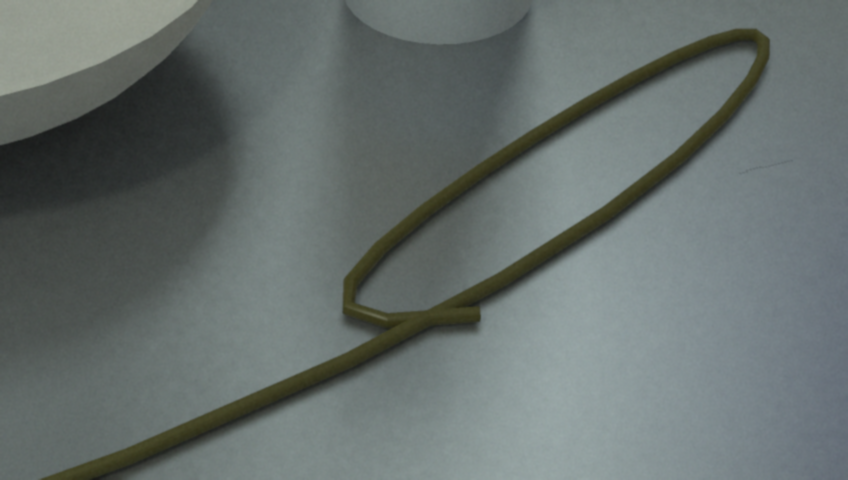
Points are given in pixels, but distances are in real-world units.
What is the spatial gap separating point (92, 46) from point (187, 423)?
5.94 inches

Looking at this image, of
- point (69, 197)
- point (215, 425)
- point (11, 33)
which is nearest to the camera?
point (215, 425)

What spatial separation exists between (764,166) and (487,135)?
3.04 inches

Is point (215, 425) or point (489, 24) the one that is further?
point (489, 24)

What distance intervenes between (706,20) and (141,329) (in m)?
0.209

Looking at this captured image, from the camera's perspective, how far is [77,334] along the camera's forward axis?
37.9 cm

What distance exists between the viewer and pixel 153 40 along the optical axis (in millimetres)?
395

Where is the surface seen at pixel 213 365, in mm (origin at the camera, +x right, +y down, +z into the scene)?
(-50, 30, 372)

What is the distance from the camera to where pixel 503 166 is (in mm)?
431

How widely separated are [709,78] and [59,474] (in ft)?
0.745

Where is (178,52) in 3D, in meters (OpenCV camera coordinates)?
(-0.073, -0.056, 0.467)

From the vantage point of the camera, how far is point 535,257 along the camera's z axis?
398 millimetres

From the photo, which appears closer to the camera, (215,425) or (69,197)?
(215,425)

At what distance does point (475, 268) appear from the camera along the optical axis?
400 mm

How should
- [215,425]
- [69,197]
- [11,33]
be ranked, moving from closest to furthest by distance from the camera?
[215,425], [69,197], [11,33]

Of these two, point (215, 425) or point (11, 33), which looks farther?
point (11, 33)

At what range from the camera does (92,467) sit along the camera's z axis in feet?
1.128

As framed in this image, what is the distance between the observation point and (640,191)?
1.379ft

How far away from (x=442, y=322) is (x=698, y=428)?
66mm

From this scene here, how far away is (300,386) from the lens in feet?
1.197

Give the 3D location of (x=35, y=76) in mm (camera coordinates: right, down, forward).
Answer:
(-111, -47, 449)

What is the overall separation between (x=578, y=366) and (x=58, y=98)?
143mm

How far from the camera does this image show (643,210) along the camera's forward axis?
0.419m
